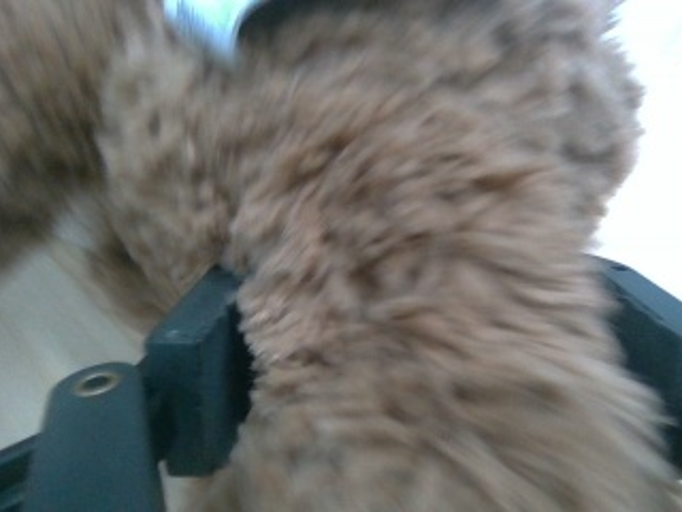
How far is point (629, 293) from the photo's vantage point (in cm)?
7.8

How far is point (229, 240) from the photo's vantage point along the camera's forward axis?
9.0 cm

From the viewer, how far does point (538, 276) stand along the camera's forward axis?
0.223 ft

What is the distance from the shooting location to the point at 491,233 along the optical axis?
0.069m

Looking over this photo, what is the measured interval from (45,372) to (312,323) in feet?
0.459

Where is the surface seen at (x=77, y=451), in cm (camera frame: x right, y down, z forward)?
(-3.0, 2.3, 5.5)

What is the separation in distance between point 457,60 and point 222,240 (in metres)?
0.054

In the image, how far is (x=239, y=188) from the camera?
0.087 m

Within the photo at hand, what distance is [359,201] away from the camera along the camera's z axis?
0.075m

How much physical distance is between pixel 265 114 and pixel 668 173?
10.58 inches

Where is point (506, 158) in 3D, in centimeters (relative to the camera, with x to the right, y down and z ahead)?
(2.6, -1.5, 7.1)

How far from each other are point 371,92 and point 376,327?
39mm

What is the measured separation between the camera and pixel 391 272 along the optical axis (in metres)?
0.071

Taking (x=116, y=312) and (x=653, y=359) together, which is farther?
(x=116, y=312)

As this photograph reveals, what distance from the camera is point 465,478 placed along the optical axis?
0.060 meters

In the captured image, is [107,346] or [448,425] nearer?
[448,425]

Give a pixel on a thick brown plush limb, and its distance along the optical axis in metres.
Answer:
[425, 244], 0.071 metres

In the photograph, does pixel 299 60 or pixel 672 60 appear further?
pixel 672 60
